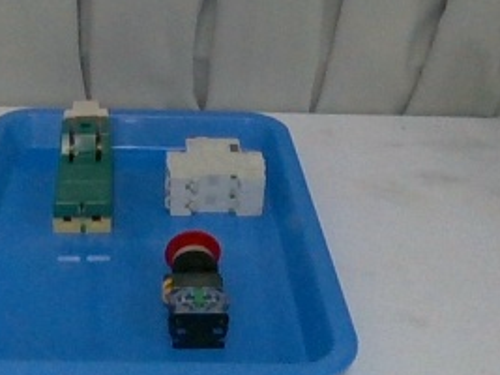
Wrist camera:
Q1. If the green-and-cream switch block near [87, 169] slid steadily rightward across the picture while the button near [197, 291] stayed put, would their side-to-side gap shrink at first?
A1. Yes

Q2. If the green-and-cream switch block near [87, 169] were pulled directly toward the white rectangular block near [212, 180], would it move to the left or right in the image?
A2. Right

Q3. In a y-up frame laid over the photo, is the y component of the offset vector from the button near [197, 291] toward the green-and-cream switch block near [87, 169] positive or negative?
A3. Positive

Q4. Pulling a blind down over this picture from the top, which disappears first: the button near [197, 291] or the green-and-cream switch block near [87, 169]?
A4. The green-and-cream switch block

